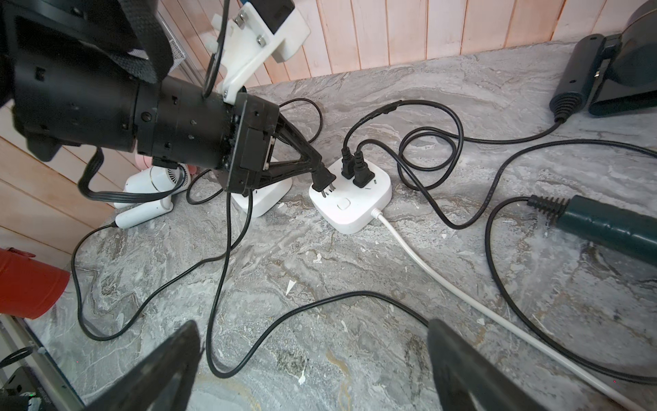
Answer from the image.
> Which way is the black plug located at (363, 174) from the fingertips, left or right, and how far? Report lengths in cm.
6 centimetres right or so.
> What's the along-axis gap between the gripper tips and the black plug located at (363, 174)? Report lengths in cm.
Approximately 23 centimetres.
